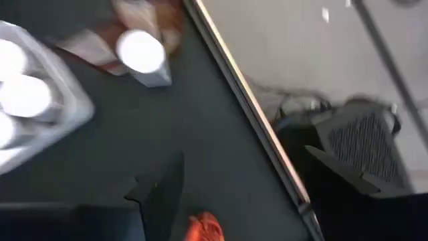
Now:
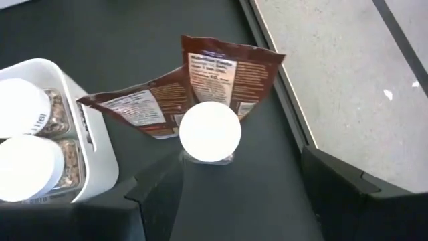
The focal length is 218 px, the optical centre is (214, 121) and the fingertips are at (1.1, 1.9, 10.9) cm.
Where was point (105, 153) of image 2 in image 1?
[77, 91]
